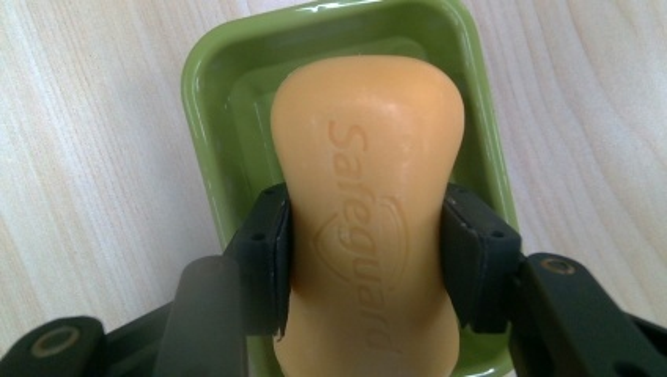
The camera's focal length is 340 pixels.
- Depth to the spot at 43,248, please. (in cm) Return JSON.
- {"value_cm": 14.1}
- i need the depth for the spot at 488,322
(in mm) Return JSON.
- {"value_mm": 72}
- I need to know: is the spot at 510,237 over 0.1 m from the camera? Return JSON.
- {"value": false}
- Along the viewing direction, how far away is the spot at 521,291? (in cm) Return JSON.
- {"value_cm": 6.7}
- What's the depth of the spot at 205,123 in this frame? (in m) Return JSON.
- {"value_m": 0.104}
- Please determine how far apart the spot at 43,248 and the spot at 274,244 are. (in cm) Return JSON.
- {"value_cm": 13.0}
